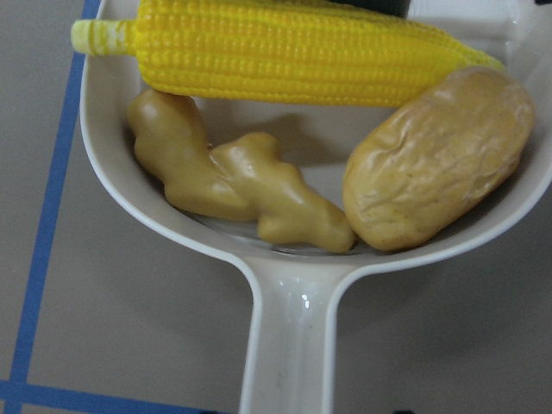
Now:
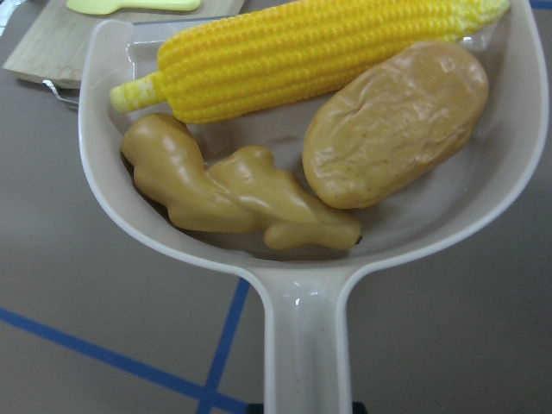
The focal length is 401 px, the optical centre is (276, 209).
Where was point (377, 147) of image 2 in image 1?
moved
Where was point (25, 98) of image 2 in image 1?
out of view
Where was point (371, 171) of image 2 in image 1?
moved
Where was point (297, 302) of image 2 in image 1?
moved
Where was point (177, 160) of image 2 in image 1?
moved
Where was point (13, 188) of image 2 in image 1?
out of view
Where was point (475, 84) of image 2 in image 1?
moved
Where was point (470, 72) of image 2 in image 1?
moved
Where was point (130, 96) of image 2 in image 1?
moved
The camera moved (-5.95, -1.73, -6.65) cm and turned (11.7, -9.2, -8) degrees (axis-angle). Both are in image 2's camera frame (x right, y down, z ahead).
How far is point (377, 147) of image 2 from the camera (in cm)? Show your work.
Match in image 1: it moved, so can't triangulate
Depth ≈ 16.5 cm
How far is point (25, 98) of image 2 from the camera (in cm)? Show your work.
Match in image 1: out of view, so can't triangulate
Depth ≈ 42.0 cm
